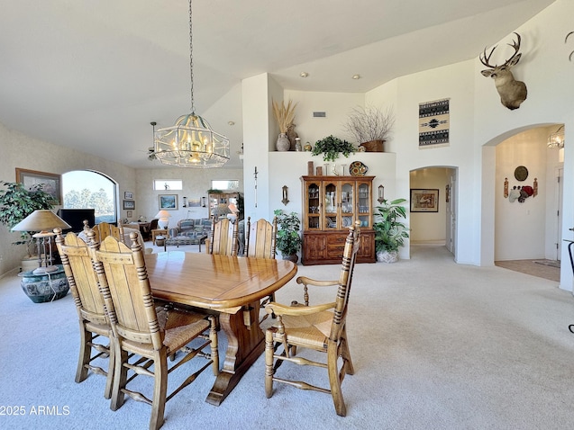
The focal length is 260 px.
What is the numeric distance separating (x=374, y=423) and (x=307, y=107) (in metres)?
5.84

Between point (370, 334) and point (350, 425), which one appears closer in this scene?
point (350, 425)

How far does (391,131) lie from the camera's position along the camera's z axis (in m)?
5.62

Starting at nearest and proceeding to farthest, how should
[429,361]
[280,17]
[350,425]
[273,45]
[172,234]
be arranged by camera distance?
[350,425] < [429,361] < [280,17] < [273,45] < [172,234]

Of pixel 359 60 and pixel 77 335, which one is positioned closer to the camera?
pixel 77 335

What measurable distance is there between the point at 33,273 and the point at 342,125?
607 cm

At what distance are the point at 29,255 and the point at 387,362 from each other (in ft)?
20.7

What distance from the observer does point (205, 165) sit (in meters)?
3.37

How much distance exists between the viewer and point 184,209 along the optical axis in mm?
10094

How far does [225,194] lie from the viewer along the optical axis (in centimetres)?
1003

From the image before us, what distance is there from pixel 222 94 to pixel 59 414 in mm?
5561

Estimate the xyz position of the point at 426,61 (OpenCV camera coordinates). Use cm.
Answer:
(264, -290, 485)

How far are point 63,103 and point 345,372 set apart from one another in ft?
19.1

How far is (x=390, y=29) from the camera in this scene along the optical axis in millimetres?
3806

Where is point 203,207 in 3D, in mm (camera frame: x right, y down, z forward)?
(-3328, -302, 10166)

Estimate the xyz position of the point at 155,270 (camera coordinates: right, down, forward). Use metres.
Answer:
(-1.13, 0.48, 2.20)

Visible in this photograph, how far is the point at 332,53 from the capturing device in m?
4.41

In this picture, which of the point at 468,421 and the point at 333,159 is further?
the point at 333,159

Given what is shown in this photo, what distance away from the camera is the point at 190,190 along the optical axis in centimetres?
1012

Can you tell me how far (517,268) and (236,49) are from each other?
6.26 m

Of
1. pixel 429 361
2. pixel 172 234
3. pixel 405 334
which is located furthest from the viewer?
pixel 172 234

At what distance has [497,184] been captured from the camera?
17.4 feet

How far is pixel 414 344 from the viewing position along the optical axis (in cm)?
229
